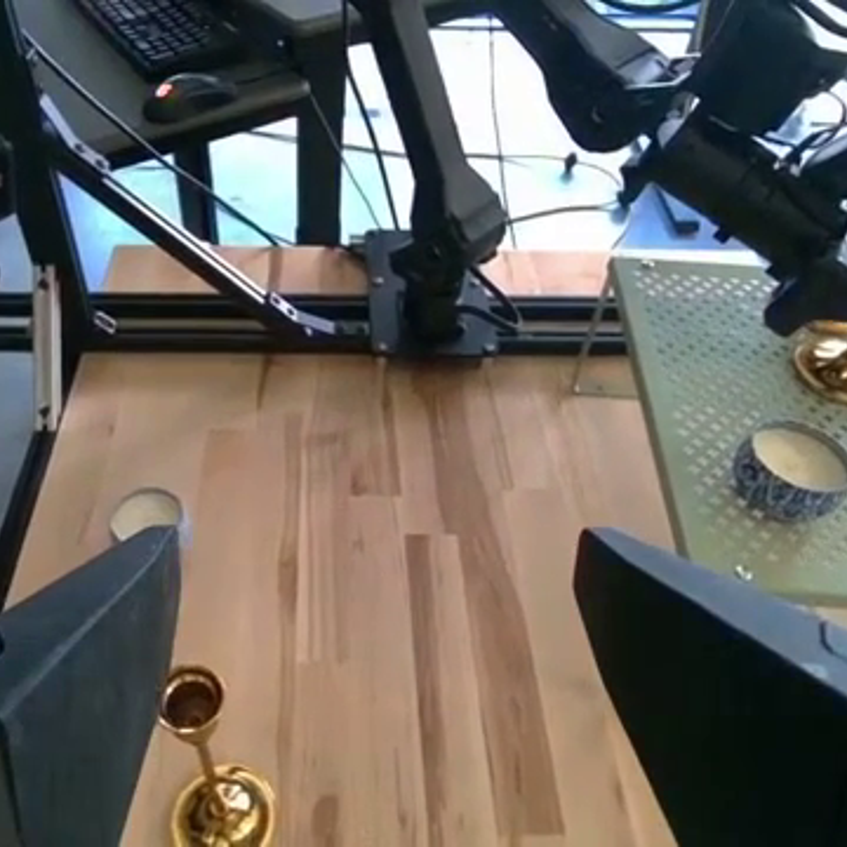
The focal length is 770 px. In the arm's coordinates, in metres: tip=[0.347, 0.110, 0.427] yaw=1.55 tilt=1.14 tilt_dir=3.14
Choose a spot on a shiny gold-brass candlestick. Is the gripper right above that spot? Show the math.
Shiny gold-brass candlestick: at (215, 791)
Spot straight below the gripper: below the image
Offset right in the image ≈ -0.097 m
Offset up in the image ≈ 0.113 m
Image right, in the arm's axes = (cos(yaw), sin(yaw)) = (cos(1.55), sin(1.55)) = (0.021, 1.000)
Image up, in the arm's axes = (-sin(yaw), cos(yaw)) = (-1.000, 0.021)
Move = offset right × image right + offset up × image up = -0.097 × (0.021, 1.000) + 0.113 × (-1.000, 0.021) = (-0.115, -0.095) m
New position = tip + move = (0.347, 0.110) + (-0.115, -0.095) = (0.232, 0.015) m
Distance to move = √((-0.115)² + (-0.095)²) = 0.149 m
Lined up (within 0.02 m)? 0.149 ≥ 0.02, so no
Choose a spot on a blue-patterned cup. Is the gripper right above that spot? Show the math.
Blue-patterned cup: at (794, 467)
Spot straight below the gripper: below the image
Offset right in the image ≈ 0.264 m
Offset up in the image ≈ 0.242 m
Image right, in the arm's axes = (cos(yaw), sin(yaw)) = (cos(1.55), sin(1.55)) = (0.021, 1.000)
Image up, in the arm's axes = (-sin(yaw), cos(yaw)) = (-1.000, 0.021)
Move = offset right × image right + offset up × image up = 0.264 × (0.021, 1.000) + 0.242 × (-1.000, 0.021) = (-0.236, 0.269) m
New position = tip + move = (0.347, 0.110) + (-0.236, 0.269) = (0.111, 0.379) m
Distance to move = √((-0.236)² + 0.269²) = 0.358 m
Lined up (within 0.02 m)? 0.358 ≥ 0.02, so no
